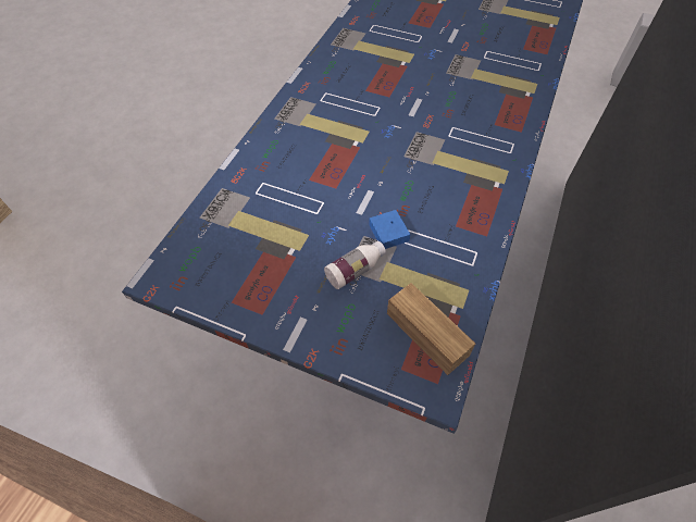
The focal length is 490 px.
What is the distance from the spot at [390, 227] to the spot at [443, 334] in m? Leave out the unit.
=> 0.266
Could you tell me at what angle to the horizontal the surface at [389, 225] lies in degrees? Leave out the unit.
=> 0
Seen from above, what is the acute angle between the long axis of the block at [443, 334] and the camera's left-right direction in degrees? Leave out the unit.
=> 50
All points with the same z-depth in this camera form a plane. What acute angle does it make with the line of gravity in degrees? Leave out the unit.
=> 56
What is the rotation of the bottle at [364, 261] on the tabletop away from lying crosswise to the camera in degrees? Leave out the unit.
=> 36
